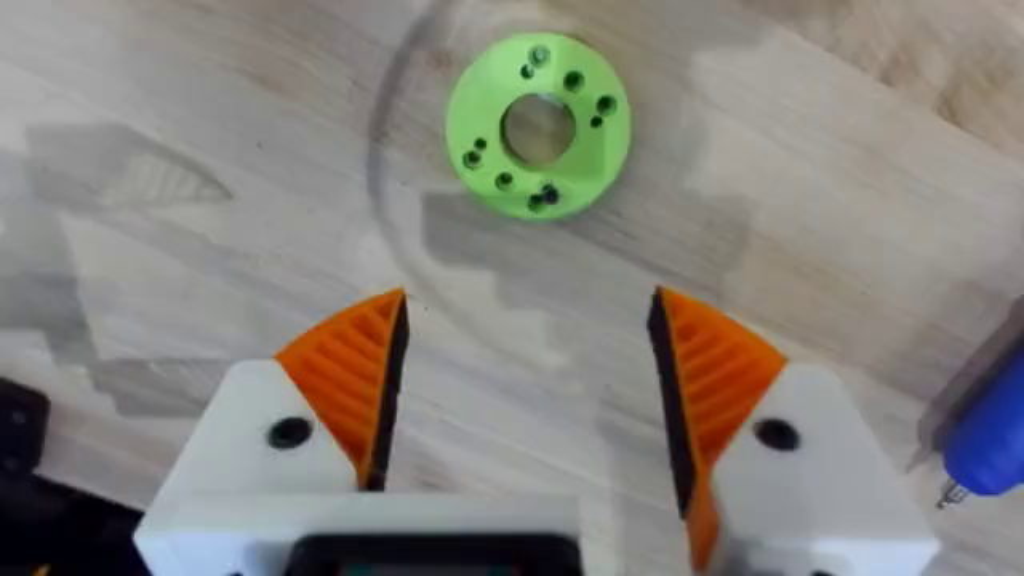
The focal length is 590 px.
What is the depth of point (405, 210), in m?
0.318
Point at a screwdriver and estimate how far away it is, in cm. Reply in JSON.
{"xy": [983, 455], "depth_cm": 32.9}
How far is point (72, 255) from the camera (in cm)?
33.3
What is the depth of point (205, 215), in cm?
32.2
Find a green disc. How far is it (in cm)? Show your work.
Location: (541, 64)
Opposite edges: (539, 34), (539, 218)
Size in pixels = 218 − 34 = 184 px
Actual size ≈ 8.6 cm
Distance = focal length × actual size ÷ size in pixels = 590 × 8.6 ÷ 184 = 27.6 cm
